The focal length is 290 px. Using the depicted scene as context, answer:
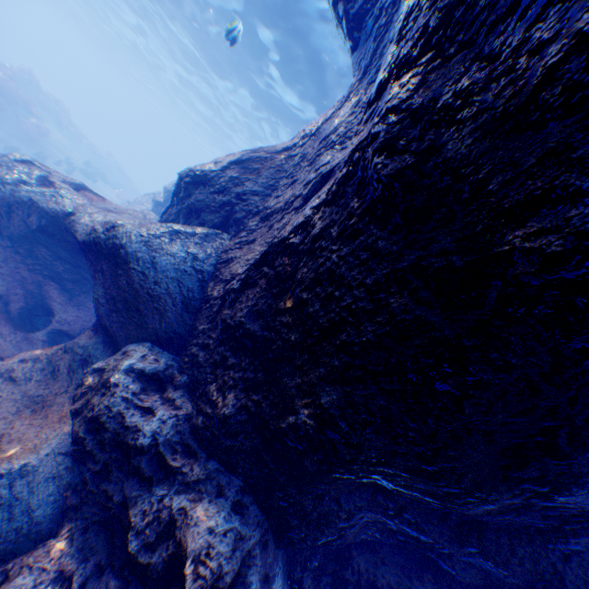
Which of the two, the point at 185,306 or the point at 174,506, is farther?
the point at 185,306

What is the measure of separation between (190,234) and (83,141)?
34.4 m

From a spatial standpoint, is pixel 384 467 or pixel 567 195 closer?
pixel 567 195

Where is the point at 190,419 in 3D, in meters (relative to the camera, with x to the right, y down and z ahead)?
(-1.08, 1.29, 3.04)

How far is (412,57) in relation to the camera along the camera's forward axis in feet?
5.52

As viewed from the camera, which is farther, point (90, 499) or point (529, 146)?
point (90, 499)

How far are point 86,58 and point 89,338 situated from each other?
109 meters

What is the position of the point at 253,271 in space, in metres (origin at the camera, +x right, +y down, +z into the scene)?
(-0.41, -0.22, 2.92)

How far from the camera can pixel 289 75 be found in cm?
1602

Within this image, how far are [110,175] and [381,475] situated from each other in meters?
40.1

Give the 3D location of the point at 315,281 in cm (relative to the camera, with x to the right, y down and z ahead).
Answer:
(15, -10, 217)

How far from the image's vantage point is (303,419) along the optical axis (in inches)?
85.7

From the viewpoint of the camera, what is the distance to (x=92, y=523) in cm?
268

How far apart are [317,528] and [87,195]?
7568 millimetres

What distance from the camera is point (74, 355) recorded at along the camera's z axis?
4.22m

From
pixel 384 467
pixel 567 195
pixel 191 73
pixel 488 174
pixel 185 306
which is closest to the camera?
pixel 567 195

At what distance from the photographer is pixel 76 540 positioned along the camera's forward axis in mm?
2668

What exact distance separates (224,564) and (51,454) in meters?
2.14

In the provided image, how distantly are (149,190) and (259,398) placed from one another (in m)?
54.0

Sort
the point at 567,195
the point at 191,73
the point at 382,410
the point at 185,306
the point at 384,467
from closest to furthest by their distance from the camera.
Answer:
the point at 567,195 → the point at 382,410 → the point at 384,467 → the point at 185,306 → the point at 191,73

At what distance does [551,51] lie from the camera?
1.06 meters

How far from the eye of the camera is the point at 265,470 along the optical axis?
8.43 feet

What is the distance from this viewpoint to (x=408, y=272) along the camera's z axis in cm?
166
